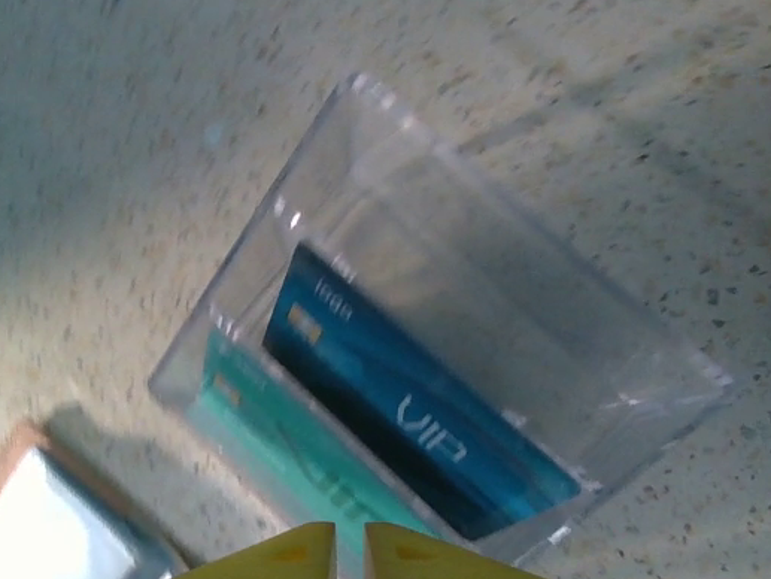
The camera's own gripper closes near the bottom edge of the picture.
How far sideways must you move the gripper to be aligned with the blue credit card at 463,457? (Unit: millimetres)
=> Best guess: 28 millimetres right.
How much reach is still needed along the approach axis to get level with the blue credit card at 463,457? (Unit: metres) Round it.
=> 0.05 metres ahead.
